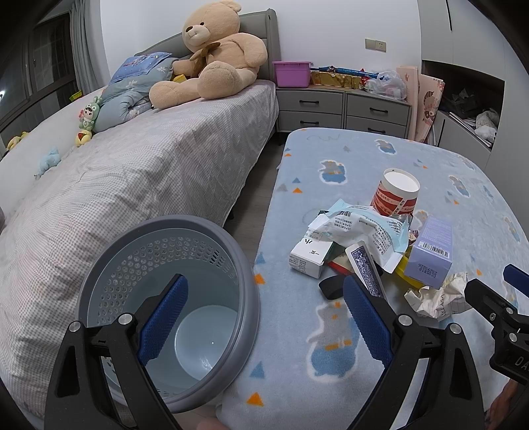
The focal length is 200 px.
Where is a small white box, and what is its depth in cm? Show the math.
Pixel: (309, 254)
Opposite edges: (298, 271), (325, 241)
Span in the image = √((325 - 298)² + (271 - 241)²) = 40 px
Real span ≈ 4.5 cm
Distance from the camera = focal length · real span / span in the image = 200 · 4.5 / 40 = 22.5 cm
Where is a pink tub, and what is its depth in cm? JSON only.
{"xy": [292, 72], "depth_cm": 101.1}
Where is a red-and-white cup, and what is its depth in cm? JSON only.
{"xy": [394, 195], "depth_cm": 20.4}
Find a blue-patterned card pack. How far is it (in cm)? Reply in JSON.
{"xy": [365, 270], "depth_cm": 17.8}
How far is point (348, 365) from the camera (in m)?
0.149
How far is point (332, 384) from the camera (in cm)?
13.8
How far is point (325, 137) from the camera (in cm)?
48.3
